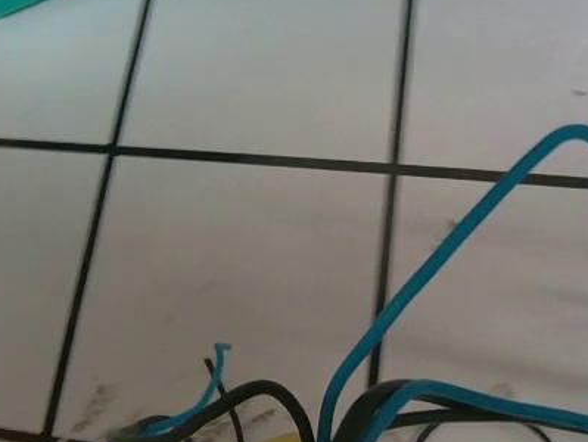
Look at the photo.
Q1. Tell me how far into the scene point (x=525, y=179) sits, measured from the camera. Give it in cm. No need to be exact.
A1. Approximately 18 centimeters

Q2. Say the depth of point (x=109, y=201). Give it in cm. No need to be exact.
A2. Approximately 20 centimeters

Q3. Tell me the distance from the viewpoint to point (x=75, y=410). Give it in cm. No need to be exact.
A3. Approximately 18 centimeters

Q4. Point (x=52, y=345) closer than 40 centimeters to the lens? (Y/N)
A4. Y

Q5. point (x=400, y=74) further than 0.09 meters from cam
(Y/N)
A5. Y

